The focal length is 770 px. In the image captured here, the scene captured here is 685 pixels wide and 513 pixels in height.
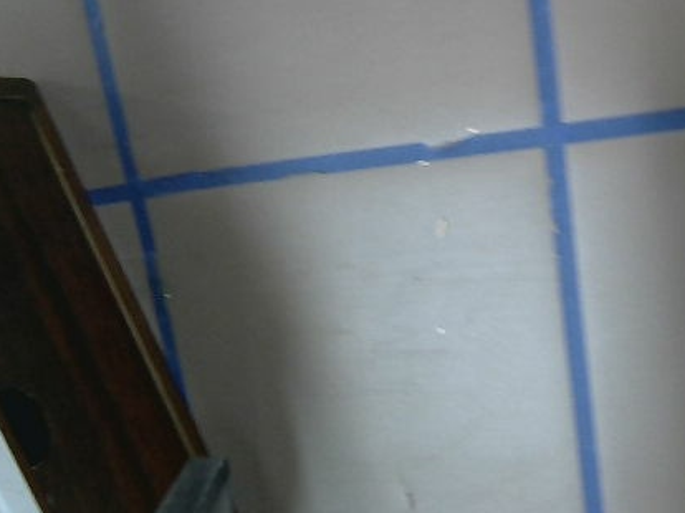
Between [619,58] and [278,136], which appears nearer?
[619,58]

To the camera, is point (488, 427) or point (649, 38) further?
point (488, 427)

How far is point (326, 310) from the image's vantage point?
423 millimetres

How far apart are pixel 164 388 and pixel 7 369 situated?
10.2 centimetres

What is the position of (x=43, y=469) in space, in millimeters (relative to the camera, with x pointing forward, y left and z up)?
(373, 140, -100)

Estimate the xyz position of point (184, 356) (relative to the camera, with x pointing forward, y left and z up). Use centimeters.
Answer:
(46.3, 9.2, -5.9)

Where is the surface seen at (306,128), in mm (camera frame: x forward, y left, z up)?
(404, 18, 66)

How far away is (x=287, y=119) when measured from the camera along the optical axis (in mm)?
407

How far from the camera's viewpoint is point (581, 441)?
0.386m

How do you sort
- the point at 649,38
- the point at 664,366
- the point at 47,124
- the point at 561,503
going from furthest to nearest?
1. the point at 47,124
2. the point at 561,503
3. the point at 664,366
4. the point at 649,38

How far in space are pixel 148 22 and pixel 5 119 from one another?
0.302ft

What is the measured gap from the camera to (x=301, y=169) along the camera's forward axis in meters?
0.410

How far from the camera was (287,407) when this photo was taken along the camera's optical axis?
44.6 cm

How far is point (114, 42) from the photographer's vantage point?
434mm

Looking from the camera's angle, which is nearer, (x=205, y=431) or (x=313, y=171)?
(x=313, y=171)

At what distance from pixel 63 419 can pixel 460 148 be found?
237 millimetres

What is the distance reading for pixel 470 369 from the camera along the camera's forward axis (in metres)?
0.400

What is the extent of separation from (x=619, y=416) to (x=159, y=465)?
25.0cm

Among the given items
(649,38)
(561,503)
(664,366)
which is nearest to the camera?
(649,38)

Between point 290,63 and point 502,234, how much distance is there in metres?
0.138

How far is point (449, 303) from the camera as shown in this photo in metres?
0.396

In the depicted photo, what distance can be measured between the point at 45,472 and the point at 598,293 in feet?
0.906

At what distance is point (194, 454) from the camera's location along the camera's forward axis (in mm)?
461
